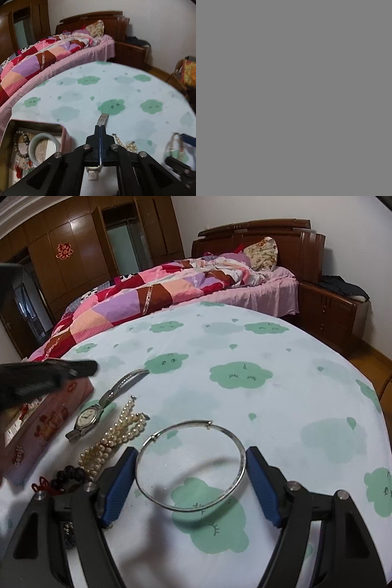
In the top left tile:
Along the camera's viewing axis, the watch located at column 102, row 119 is 19.2 centimeters out.
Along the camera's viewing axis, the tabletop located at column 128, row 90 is 25.4 centimeters out.
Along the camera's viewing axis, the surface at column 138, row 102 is 22.3 centimeters out.
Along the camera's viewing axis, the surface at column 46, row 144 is 15.1 centimeters out.
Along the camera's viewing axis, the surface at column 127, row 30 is 131.9 centimeters out.
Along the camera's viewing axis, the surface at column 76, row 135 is 17.3 centimeters out.
